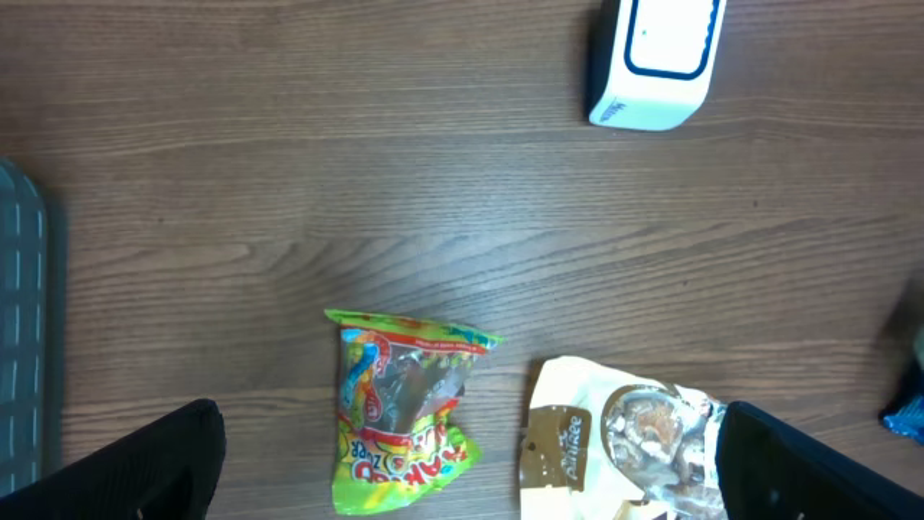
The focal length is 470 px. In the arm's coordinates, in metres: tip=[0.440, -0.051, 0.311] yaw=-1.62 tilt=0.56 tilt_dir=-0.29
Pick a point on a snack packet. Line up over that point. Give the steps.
Snack packet: at (409, 358)
Where the gripper would land: (410, 331)
Offset right in the picture ≈ -0.001 m
Offset up in the picture ≈ -0.020 m
Picture right, in the arm's axes = (cos(yaw), sin(yaw)) = (cos(-1.62), sin(-1.62)) = (-0.049, -0.999)
Picture up, in the arm's axes = (-sin(yaw), cos(yaw)) = (0.999, -0.049)
Move = offset right * picture right + offset up * picture up = -0.001 * (-0.049, -0.999) + (-0.020) * (0.999, -0.049) = (-0.020, 0.002) m
Goal = tip + move = (0.440, -0.051) + (-0.020, 0.002) = (0.420, -0.049) m
Length of the move = sqrt((-0.020)^2 + 0.002^2) = 0.02010 m
Lined up to begin with (within 0.02 m)? 0.02010 >= 0.02, so no
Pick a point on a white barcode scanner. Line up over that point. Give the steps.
White barcode scanner: at (656, 35)
Where the gripper would land: (410, 331)
Offset right in the picture ≈ 0.191 m
Offset up in the picture ≈ 0.240 m
Picture right, in the arm's axes = (cos(yaw), sin(yaw)) = (cos(-1.62), sin(-1.62)) = (-0.049, -0.999)
Picture up, in the arm's axes = (-sin(yaw), cos(yaw)) = (0.999, -0.049)
Move = offset right * picture right + offset up * picture up = 0.191 * (-0.049, -0.999) + 0.240 * (0.999, -0.049) = (0.230, -0.203) m
Goal = tip + move = (0.440, -0.051) + (0.230, -0.203) = (0.670, -0.254) m
Length of the move = sqrt(0.230^2 + (-0.203)^2) = 0.307 m
Lined up to begin with (within 0.02 m)? 0.307 >= 0.02, so no
